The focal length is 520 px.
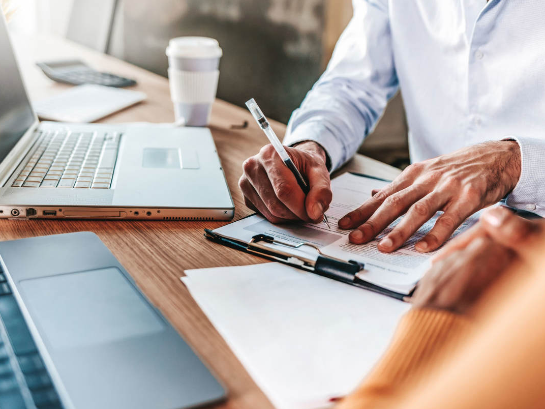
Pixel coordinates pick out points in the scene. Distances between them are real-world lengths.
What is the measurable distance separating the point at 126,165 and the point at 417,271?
0.48 meters

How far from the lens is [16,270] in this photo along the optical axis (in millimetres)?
516

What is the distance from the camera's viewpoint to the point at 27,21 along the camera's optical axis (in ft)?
10.2

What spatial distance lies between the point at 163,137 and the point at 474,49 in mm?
606

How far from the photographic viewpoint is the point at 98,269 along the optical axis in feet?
1.78

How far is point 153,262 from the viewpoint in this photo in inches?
23.2

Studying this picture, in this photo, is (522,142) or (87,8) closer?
(522,142)

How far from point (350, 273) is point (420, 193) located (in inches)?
7.7

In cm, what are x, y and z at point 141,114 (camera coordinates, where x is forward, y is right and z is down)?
(121, -31, -21)

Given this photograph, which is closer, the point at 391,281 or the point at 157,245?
the point at 391,281

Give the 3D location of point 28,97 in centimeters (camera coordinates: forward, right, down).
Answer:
(93, -44, -19)

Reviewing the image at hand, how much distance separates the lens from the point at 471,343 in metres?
0.29

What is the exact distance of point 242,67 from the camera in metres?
2.08

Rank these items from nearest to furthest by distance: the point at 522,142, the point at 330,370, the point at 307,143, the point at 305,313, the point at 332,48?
the point at 330,370 → the point at 305,313 → the point at 522,142 → the point at 307,143 → the point at 332,48

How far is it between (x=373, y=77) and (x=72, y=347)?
3.02 feet

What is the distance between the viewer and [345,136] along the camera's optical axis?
0.98 meters

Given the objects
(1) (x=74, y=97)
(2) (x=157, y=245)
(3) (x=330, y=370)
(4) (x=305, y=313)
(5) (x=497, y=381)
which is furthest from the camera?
(1) (x=74, y=97)

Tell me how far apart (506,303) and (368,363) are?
0.16 m

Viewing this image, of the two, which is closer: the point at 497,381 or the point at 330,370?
the point at 497,381

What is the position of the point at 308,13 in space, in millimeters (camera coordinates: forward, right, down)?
(1819, 126, -672)

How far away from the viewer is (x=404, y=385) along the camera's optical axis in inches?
11.8

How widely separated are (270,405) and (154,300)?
0.18 metres

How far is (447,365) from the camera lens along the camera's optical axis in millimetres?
286
